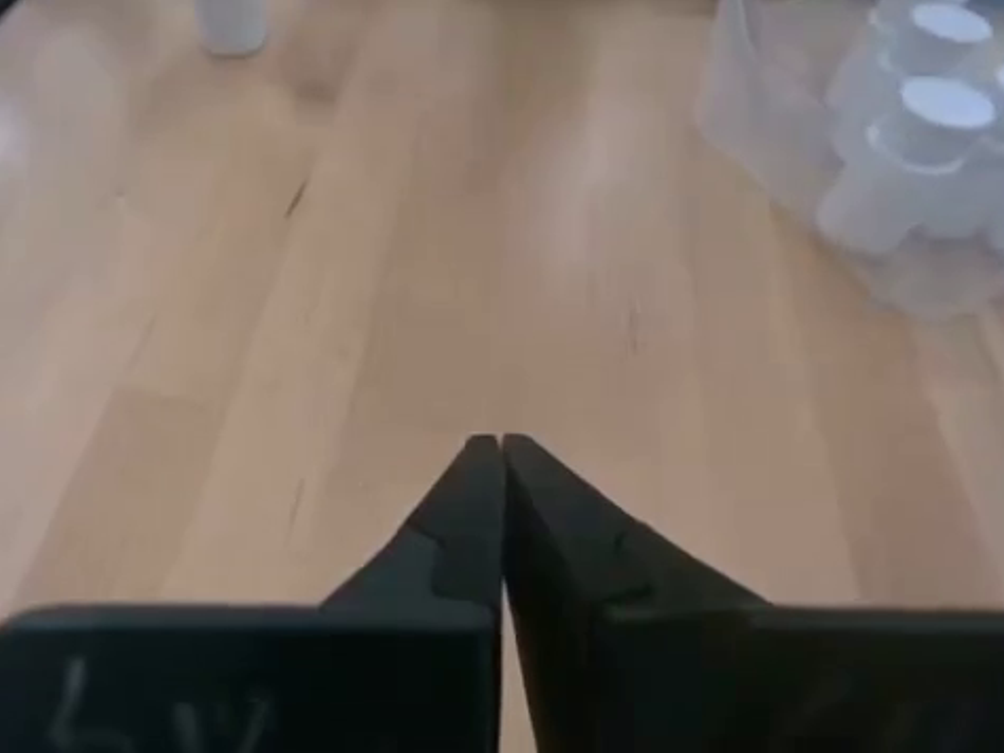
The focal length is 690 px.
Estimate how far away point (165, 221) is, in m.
0.33
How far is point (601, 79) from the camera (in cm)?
41.4
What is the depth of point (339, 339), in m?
0.29
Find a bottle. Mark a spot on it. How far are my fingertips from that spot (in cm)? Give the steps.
Where the fingertips would meet: pixel (496, 488), depth ≈ 10.9 cm
Bottle: pixel (899, 174), depth ≈ 29.3 cm
Forward = object depth - fingertip depth = 29.3 - 10.9 = 18.4 cm
Right of the fingertips ≈ 19.1 cm
Down from the fingertips ≈ -10.2 cm
Total distance = √(forward² + right² + down²) = √(18.4² + 19.1² + (-10.2)²) = 28.4 cm
